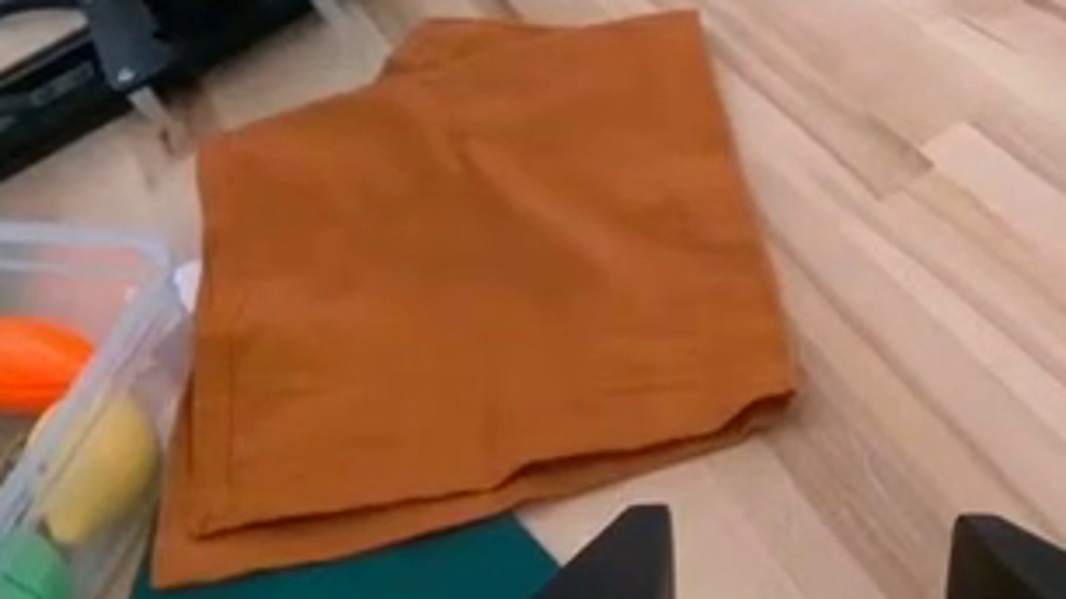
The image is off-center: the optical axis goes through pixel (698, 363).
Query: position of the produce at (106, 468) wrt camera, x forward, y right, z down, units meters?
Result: (0.394, -0.203, 0.035)
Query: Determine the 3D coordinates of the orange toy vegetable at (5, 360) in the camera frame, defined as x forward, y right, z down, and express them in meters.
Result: (0.443, -0.268, -0.003)
